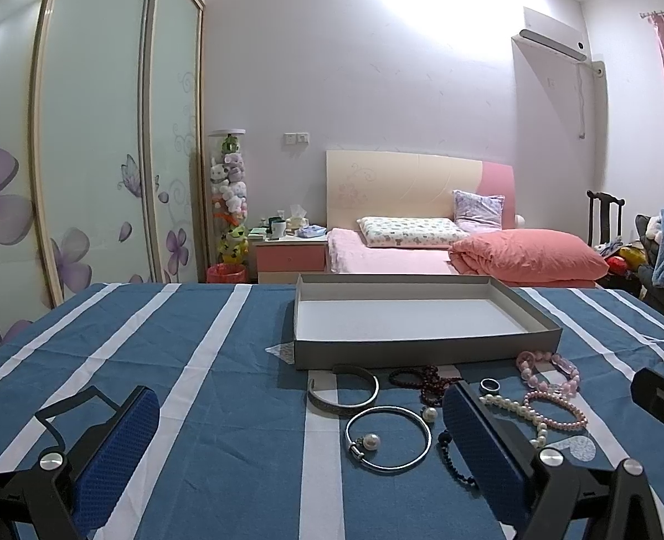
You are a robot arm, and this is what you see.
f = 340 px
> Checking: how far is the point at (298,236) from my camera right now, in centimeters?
About 216.9 centimeters.
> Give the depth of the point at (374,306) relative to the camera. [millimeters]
About 488 millimeters.
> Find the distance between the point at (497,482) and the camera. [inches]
About 2.6 inches.
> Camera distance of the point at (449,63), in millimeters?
About 2147 millimeters.
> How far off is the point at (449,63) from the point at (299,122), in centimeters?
About 125.2 centimeters.
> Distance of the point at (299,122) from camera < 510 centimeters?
Yes.
